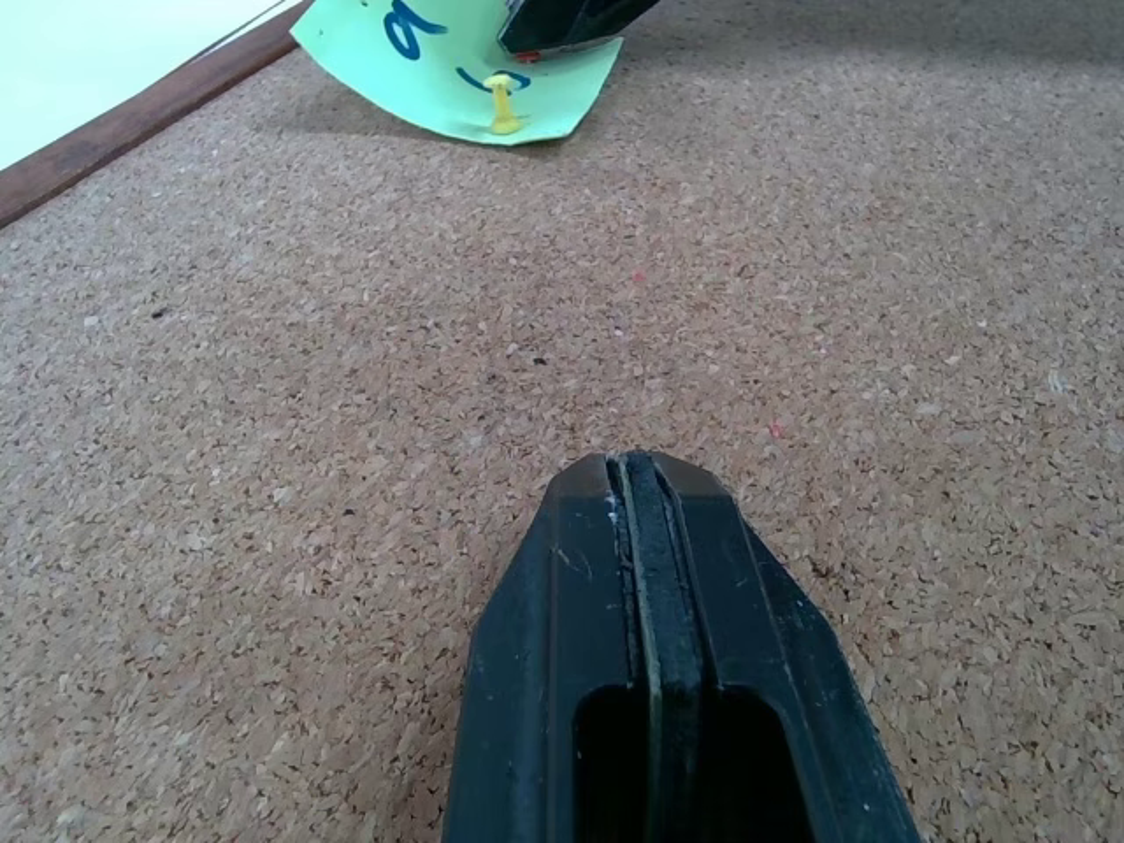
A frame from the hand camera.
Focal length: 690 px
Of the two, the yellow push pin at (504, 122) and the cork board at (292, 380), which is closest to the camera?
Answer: Checking the yellow push pin at (504, 122) against the cork board at (292, 380), the one with less depth is the cork board.
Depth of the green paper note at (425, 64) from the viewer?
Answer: From where the picture was taken, the green paper note at (425, 64) is about 0.184 m away.
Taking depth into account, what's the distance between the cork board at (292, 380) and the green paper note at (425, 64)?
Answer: As the crow flies, the cork board at (292, 380) to the green paper note at (425, 64) is 0.107 m.
